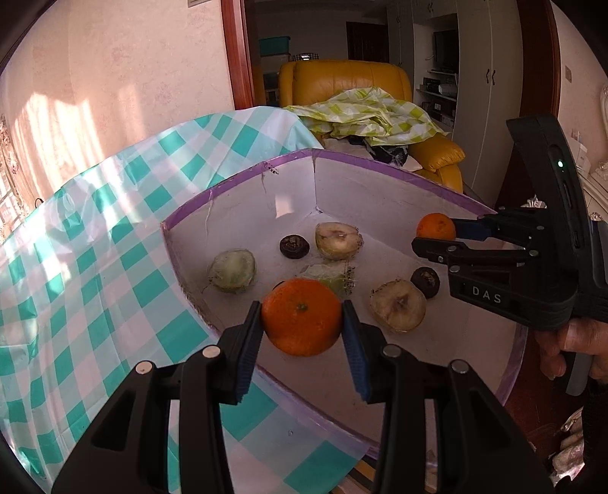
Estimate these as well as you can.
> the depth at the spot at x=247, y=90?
612 millimeters
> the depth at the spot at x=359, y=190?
316 millimeters
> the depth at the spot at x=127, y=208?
425 millimeters
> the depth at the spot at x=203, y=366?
66 millimeters
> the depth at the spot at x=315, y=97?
1126 millimeters
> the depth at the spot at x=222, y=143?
443 millimeters
